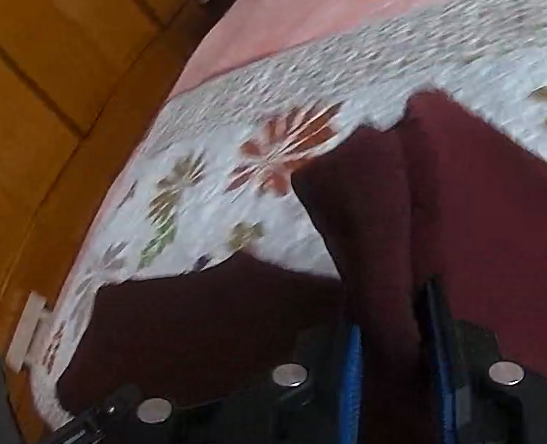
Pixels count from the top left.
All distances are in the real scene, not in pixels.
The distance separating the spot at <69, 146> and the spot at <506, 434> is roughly 2.003 m.
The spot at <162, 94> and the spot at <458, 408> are 2.286 m apart.
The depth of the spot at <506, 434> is 0.064 m.
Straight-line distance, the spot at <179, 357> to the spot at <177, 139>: 0.459 m.
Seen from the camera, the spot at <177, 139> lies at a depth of 0.800 m.
